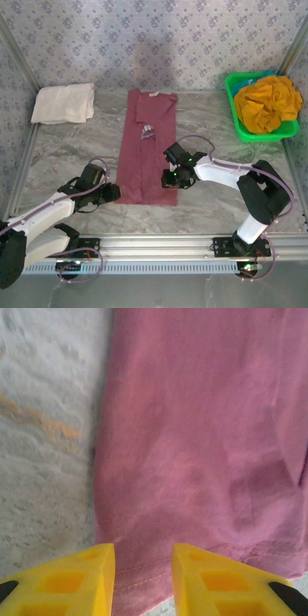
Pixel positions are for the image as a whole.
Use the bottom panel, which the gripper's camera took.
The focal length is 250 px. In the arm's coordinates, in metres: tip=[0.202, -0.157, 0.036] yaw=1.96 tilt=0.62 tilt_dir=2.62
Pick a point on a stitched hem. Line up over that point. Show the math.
Stitched hem: at (145, 574)
Going straight down, the gripper lands at: (119, 538)
Offset right in the picture ≈ 0.014 m
Offset up in the picture ≈ -0.021 m
Picture right, in the arm's axes = (cos(yaw), sin(yaw)) = (cos(1.96), sin(1.96)) = (-0.379, 0.925)
Picture up, in the arm's axes = (-sin(yaw), cos(yaw)) = (-0.925, -0.379)
Move = offset right · picture right + offset up · picture up = 0.014 · (-0.379, 0.925) + (-0.021) · (-0.925, -0.379) = (0.014, 0.021) m
New position = tip + move = (0.202, -0.157) + (0.014, 0.021) = (0.216, -0.136) m
Length of the move = √(0.014² + 0.021²) = 0.025 m
Lined up to begin with (within 0.02 m)? 0.025 ≥ 0.02, so no
